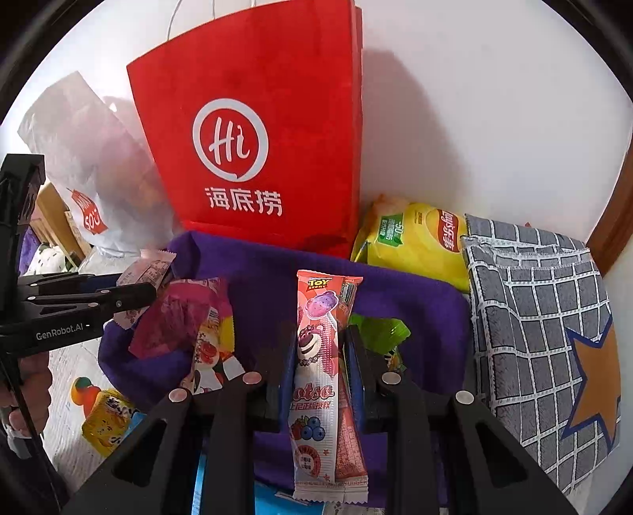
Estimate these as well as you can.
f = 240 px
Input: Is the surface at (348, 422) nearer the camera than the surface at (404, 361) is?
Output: Yes
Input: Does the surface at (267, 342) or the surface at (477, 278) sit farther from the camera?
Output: The surface at (267, 342), I'd say.
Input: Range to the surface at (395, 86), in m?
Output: The depth is 0.205 metres.
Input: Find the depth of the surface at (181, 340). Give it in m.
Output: About 0.179 metres from the camera.
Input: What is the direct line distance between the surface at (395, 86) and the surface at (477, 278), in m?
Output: Roughly 0.218 metres in a straight line.
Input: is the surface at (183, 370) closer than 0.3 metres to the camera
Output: Yes
